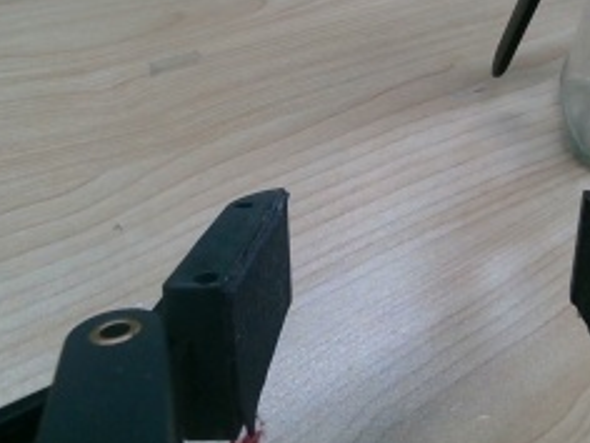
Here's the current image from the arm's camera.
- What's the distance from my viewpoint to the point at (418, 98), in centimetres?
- 22.2 centimetres
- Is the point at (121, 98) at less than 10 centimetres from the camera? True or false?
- False
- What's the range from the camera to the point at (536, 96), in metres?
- 0.225 metres
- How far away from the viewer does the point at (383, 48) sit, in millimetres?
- 248 millimetres
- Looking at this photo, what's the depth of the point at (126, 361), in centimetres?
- 6.6 centimetres
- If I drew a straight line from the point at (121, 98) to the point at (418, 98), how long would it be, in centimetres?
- 11.8 centimetres
